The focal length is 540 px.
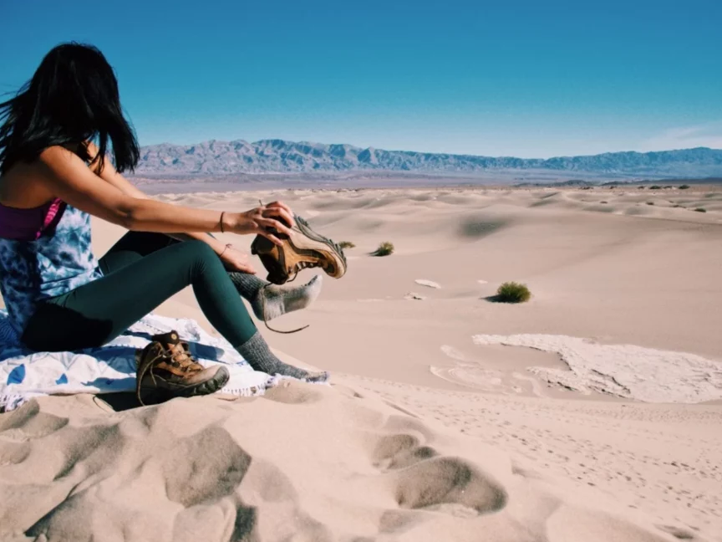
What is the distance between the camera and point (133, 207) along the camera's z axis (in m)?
2.26

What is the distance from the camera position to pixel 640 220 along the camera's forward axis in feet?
59.8

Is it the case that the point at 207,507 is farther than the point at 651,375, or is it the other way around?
the point at 651,375

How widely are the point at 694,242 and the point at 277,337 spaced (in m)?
13.3

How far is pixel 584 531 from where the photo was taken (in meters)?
1.85

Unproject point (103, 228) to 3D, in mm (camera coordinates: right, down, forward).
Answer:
(-7003, -1149, 14872)

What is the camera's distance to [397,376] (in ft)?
18.3

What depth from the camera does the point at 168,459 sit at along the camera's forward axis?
2.03m

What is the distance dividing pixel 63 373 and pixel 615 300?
9.26 meters

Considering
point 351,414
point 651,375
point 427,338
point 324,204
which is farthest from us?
point 324,204

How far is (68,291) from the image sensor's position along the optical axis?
255 cm

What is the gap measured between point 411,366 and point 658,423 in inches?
102

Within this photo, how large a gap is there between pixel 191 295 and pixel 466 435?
7710 millimetres

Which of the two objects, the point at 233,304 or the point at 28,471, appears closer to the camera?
the point at 28,471

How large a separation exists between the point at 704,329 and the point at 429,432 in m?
7.02

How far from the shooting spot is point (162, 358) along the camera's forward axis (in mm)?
2481

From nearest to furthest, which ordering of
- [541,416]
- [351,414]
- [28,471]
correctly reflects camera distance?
[28,471] < [351,414] < [541,416]

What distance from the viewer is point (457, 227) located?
859 inches

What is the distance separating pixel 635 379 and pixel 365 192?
190ft

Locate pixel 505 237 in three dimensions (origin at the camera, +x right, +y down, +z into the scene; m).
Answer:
(4.91, -1.12, 18.10)

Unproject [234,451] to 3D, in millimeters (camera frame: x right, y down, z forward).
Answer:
(-476, 679, 2046)

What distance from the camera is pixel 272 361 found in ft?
9.55

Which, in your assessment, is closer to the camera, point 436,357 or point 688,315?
point 436,357
